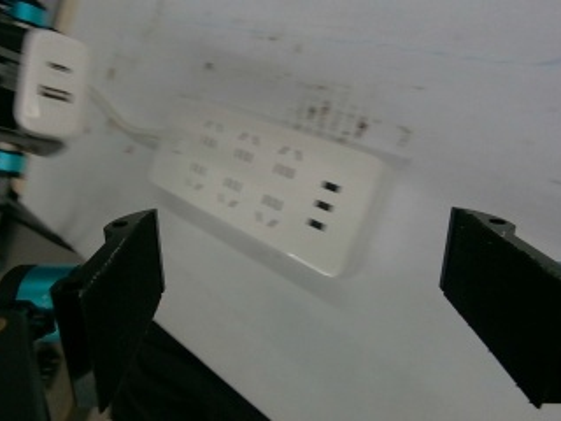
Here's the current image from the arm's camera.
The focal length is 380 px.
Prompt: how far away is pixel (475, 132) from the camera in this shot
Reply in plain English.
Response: The range from the camera to pixel (475, 132) is 25.0 cm.

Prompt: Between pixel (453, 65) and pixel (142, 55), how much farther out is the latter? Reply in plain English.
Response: The camera's distance to pixel (142, 55) is greater than its distance to pixel (453, 65) by 17.1 cm.

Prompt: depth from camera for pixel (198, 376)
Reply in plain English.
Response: Pixel (198, 376) has a depth from the camera of 34.7 cm.

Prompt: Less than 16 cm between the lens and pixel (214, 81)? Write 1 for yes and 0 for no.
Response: 0

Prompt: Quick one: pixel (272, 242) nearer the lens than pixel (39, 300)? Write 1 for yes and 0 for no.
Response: 0

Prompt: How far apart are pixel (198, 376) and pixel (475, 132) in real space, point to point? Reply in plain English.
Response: The actual distance between pixel (198, 376) and pixel (475, 132) is close to 30.1 cm.

